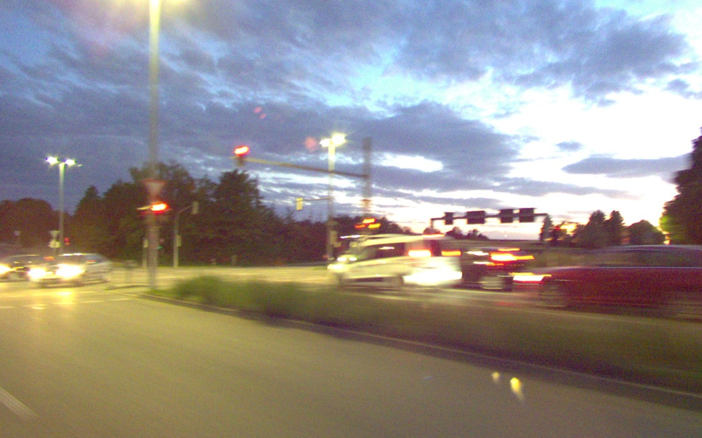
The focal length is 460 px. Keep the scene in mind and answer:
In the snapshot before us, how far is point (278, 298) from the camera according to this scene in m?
9.14

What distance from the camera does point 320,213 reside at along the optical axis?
75.8m

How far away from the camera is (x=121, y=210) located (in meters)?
68.2

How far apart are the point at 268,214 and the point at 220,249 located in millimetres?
10199

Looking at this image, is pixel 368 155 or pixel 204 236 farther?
pixel 204 236

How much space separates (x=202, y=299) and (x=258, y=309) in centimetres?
292

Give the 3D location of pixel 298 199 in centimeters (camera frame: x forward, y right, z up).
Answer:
(4533, -507, 182)

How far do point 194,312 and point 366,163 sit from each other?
59.1 ft

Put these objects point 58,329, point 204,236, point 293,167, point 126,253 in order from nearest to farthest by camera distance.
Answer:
1. point 58,329
2. point 293,167
3. point 204,236
4. point 126,253

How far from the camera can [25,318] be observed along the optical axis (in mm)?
10656

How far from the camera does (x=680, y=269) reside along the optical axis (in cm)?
846

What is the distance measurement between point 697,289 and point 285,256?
6131 cm

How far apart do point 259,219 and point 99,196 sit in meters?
23.7

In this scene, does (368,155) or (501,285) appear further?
(368,155)

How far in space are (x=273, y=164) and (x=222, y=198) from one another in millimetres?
40673

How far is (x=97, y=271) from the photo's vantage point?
2299 centimetres

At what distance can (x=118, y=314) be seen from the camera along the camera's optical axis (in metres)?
11.1

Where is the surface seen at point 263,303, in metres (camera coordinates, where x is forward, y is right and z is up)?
(9.26, -1.73, -1.65)

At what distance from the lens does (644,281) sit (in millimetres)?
8861

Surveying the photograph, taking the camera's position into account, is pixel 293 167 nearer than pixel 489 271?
No

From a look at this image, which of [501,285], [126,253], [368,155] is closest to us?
[501,285]

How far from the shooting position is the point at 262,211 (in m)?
64.3

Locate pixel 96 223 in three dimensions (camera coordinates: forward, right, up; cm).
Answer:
(6540, -3491, -64)
